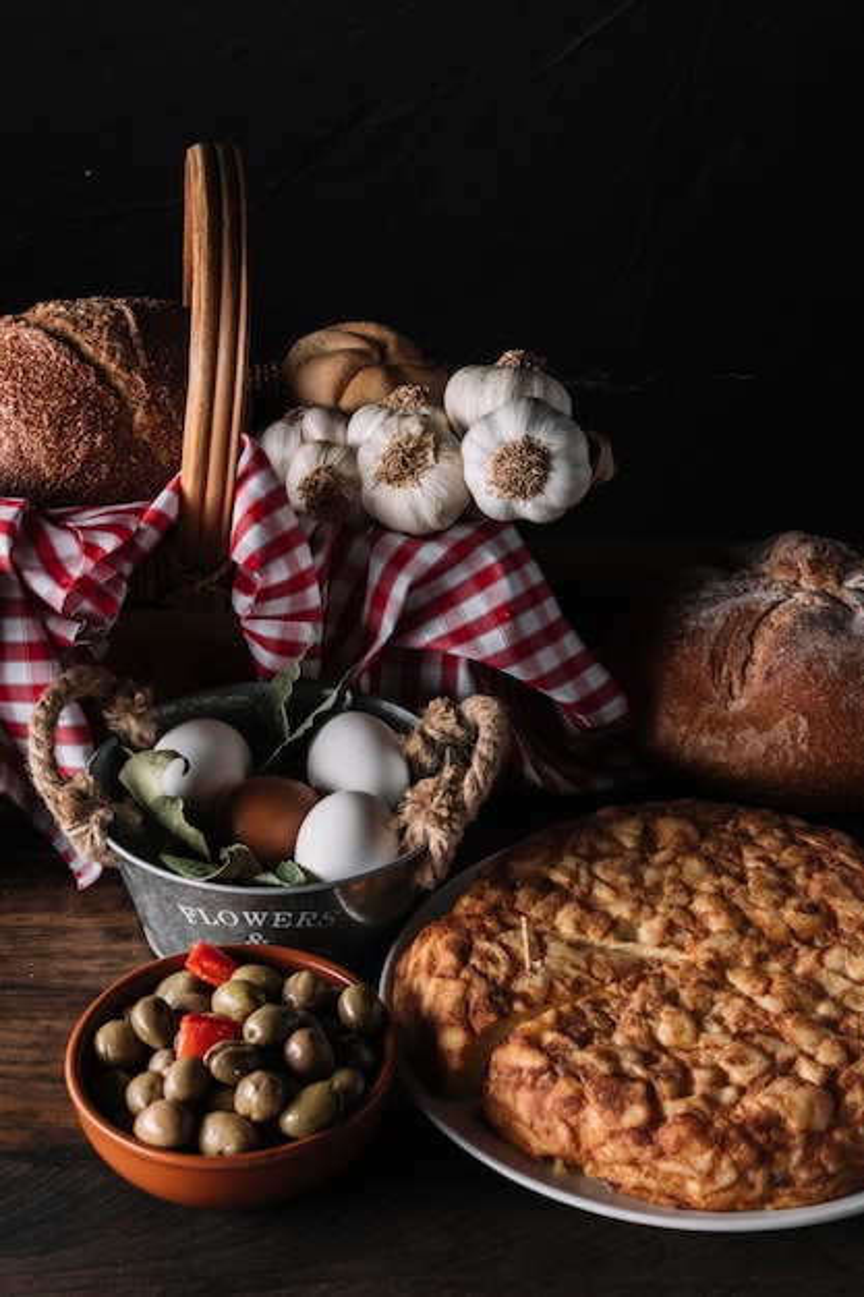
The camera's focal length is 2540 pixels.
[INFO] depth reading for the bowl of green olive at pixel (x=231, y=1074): 3.6 feet
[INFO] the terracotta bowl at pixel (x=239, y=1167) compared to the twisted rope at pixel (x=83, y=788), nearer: the terracotta bowl
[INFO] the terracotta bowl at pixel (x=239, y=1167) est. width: 0.4 feet
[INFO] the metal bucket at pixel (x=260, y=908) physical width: 0.6 feet
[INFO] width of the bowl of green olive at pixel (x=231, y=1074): 0.5 feet
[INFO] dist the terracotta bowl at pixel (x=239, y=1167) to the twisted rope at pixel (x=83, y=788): 0.8 feet
